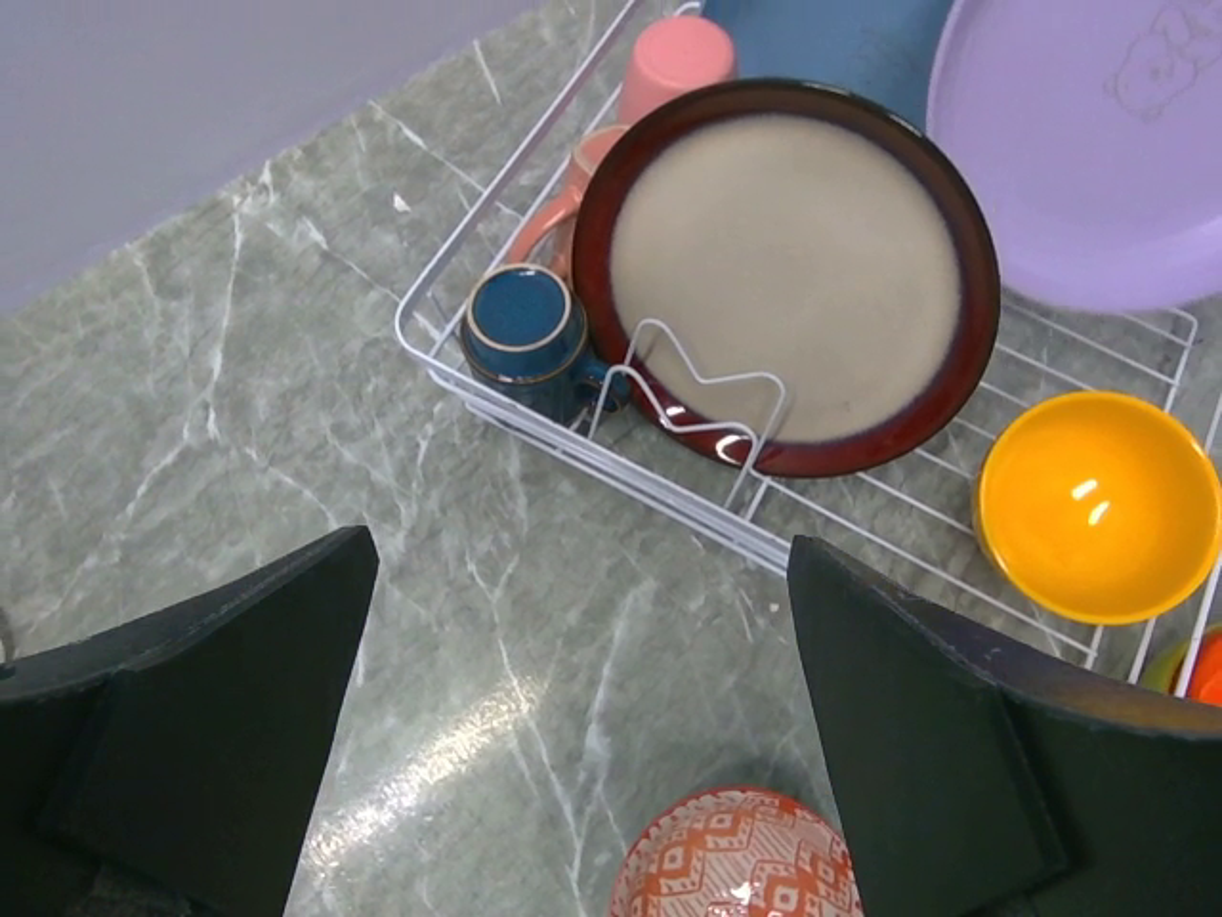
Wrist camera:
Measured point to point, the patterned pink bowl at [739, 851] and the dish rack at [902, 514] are 20.5 centimetres apart.
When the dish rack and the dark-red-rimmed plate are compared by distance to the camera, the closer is the dark-red-rimmed plate.
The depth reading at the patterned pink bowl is 36.6 centimetres.
